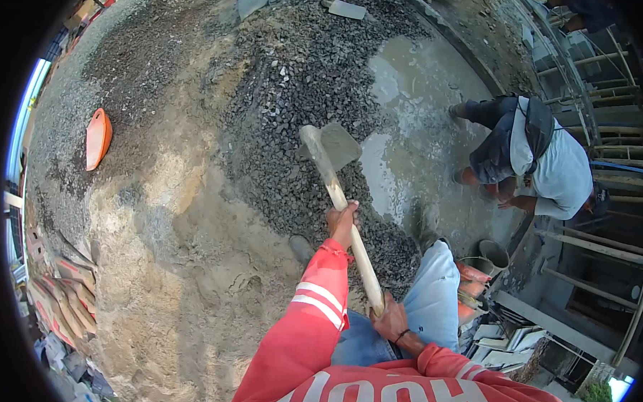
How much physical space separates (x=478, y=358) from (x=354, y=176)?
2.584 metres

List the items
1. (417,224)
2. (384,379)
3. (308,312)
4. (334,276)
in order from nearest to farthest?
1. (384,379)
2. (308,312)
3. (334,276)
4. (417,224)

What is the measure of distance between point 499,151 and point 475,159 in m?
0.272

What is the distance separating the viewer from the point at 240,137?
3.716 ft

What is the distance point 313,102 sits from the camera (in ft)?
3.167

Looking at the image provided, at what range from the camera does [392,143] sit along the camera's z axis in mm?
1168

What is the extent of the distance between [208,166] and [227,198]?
257 mm

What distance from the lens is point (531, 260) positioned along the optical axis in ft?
5.759

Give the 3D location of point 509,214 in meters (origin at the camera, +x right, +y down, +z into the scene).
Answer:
(1.633, 0.107, 1.389)

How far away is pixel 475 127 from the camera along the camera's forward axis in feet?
4.097

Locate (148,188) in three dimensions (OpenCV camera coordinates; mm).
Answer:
(-1183, -98, 1146)

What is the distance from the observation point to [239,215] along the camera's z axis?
121.7 centimetres

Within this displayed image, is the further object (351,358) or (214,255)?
(214,255)

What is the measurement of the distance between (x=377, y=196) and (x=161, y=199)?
133.7 centimetres

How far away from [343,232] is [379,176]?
28.46 inches

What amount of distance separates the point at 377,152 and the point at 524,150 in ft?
2.496

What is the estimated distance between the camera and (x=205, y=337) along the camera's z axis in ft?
3.602

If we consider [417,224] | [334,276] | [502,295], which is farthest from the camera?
[502,295]

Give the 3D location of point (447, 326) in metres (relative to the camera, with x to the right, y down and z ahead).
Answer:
(0.324, 0.329, 0.436)

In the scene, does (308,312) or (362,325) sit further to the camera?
(362,325)

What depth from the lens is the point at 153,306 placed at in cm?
108.3

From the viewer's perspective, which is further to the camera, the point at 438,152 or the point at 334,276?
the point at 438,152

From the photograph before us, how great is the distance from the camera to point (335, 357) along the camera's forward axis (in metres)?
0.485
